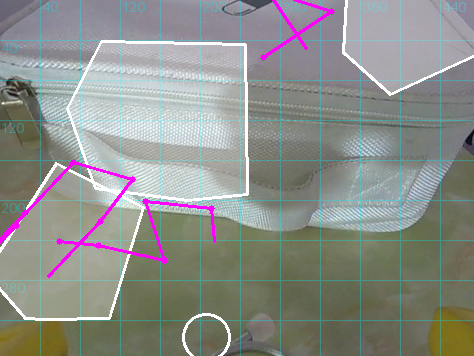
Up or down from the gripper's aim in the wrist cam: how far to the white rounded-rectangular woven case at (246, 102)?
Just 1.5 inches up.
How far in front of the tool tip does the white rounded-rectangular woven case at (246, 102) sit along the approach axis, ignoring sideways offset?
About 3.5 inches, forward only.
